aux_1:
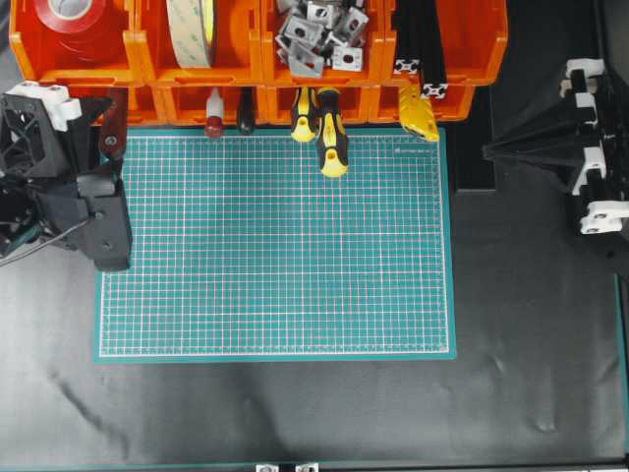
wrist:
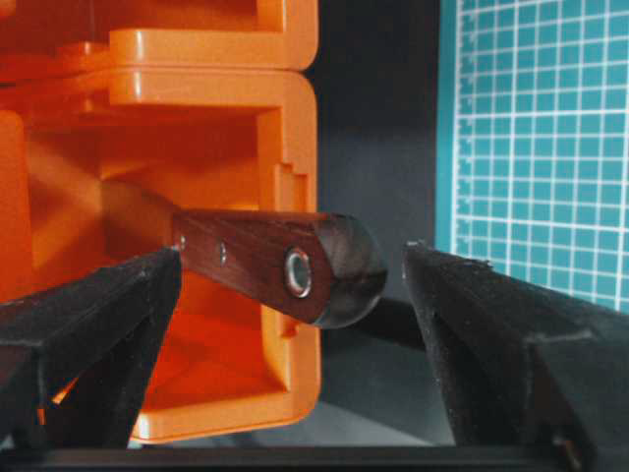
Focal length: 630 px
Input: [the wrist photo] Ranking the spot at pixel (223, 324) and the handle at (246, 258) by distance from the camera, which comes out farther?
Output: The spot at pixel (223, 324)
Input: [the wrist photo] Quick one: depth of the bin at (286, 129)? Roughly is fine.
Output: Approximately 18 centimeters
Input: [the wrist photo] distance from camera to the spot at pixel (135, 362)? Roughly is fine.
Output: Approximately 13 centimeters
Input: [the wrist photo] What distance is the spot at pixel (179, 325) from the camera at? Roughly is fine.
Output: Approximately 26 centimeters
